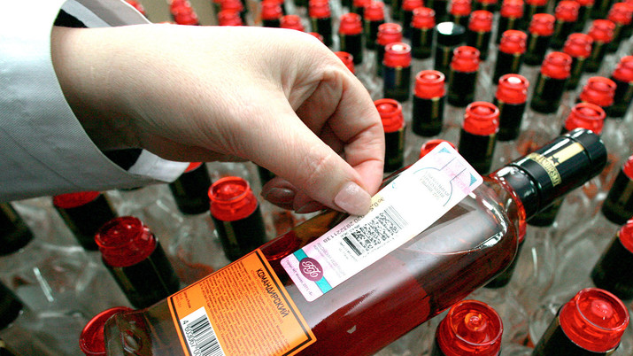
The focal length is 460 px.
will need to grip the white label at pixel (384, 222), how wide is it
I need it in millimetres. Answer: 24
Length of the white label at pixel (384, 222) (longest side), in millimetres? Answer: 92
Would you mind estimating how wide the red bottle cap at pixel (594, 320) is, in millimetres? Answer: 30
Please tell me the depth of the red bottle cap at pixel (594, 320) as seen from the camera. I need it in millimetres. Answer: 198
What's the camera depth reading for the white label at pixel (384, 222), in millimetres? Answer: 201
